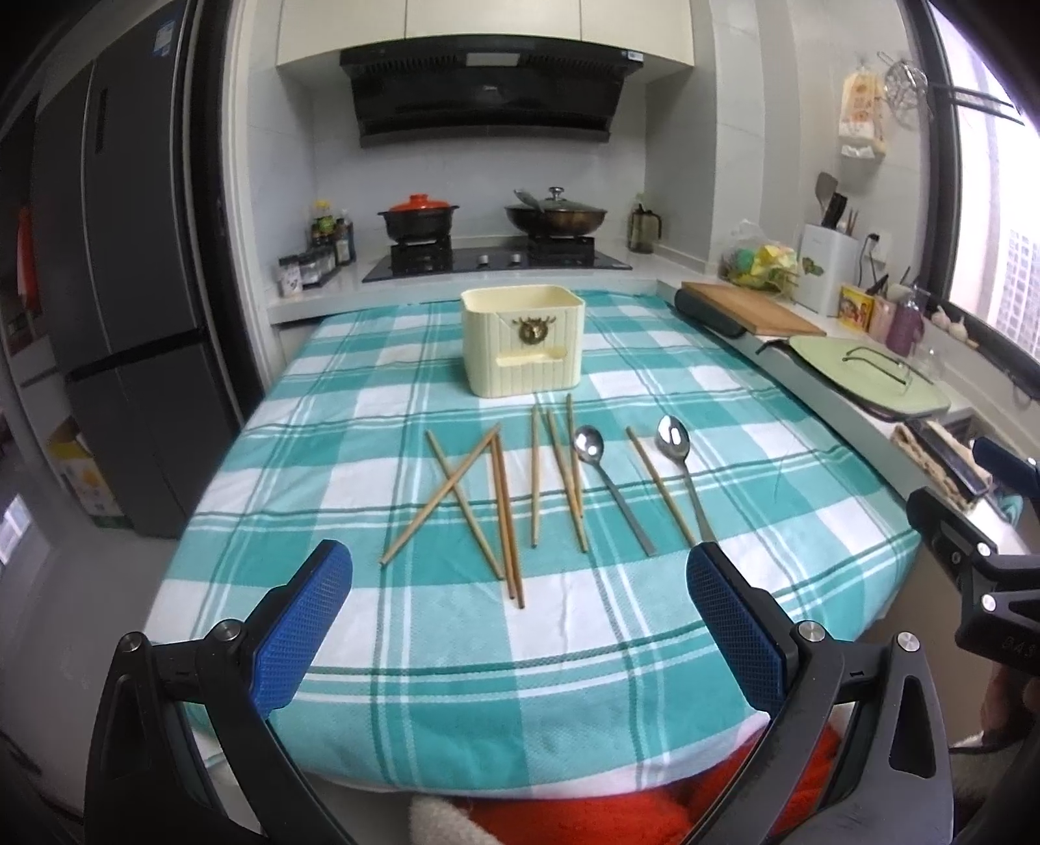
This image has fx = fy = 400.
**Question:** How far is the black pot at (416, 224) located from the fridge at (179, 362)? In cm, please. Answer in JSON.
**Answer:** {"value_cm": 78.5}

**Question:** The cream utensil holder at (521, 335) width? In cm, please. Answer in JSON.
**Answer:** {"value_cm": 16.2}

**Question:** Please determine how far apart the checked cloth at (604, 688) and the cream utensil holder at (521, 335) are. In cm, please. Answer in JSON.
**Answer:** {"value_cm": 41.3}

